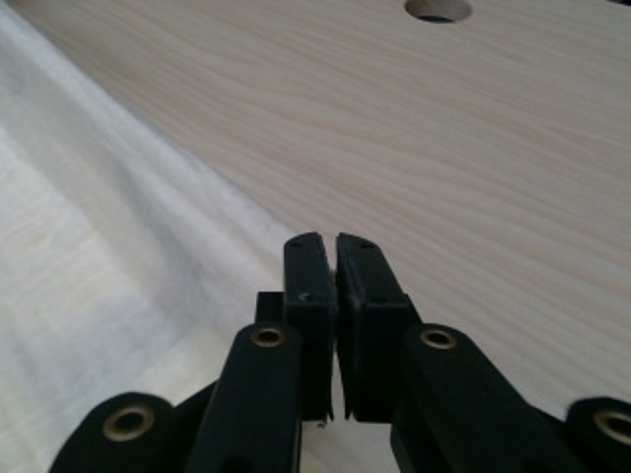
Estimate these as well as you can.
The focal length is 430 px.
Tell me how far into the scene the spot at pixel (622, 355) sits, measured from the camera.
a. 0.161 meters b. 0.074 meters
a
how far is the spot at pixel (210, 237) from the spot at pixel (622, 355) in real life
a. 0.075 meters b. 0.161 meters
b
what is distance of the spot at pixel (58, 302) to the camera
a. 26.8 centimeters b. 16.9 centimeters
b
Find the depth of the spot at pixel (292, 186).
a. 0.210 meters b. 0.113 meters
a
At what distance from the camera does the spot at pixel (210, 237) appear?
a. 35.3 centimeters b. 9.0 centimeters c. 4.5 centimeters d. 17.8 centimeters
d
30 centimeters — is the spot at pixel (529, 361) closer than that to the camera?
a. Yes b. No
a
